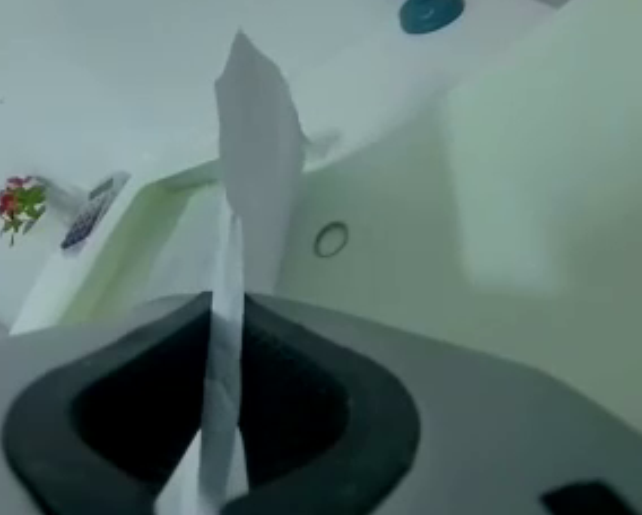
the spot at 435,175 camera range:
24 centimeters
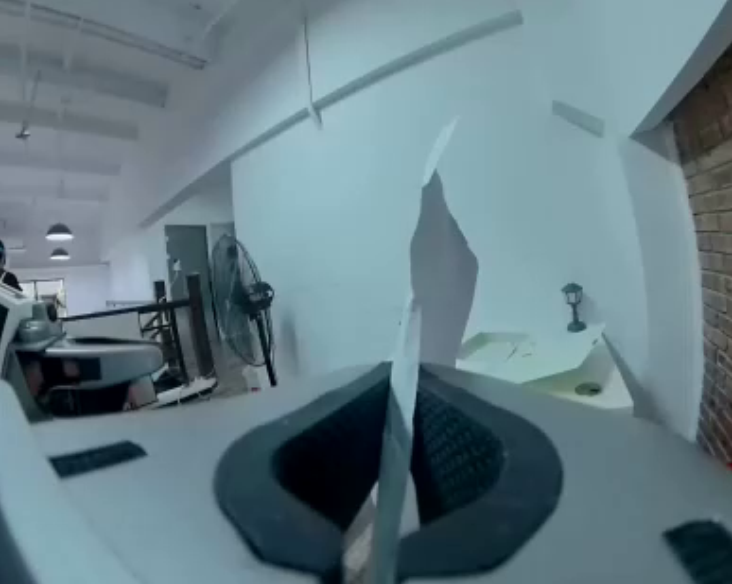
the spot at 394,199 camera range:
137 centimeters
